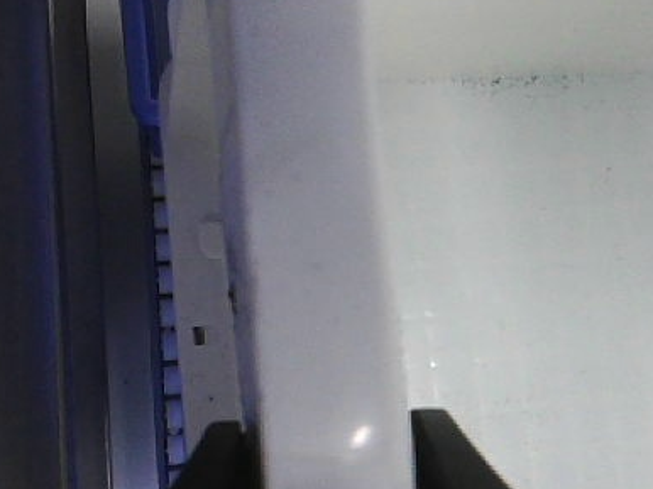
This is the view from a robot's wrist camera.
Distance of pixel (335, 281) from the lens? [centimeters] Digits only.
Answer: 9.0
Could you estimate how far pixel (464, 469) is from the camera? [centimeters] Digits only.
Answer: 10.1
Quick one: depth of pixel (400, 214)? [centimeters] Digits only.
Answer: 31.9
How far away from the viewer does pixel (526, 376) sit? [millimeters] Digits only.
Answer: 311
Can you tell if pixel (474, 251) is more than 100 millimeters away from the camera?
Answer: Yep.
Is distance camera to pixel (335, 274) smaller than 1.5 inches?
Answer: Nope.
